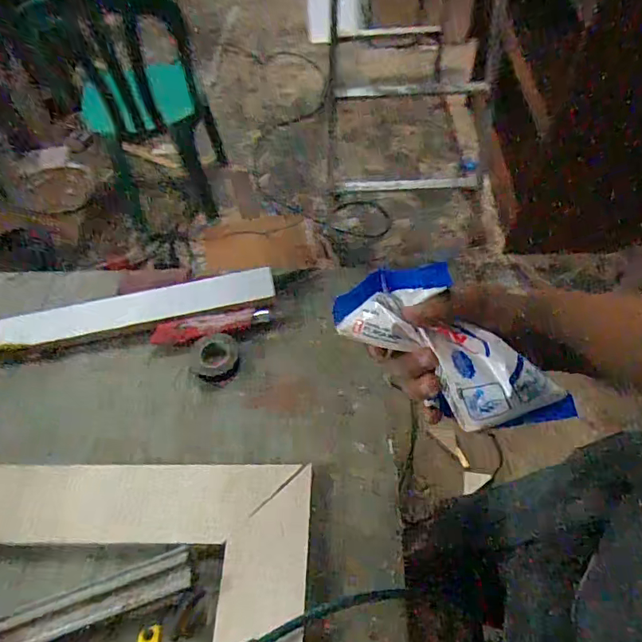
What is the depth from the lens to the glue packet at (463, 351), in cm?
35.7
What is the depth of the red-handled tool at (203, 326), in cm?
63.5
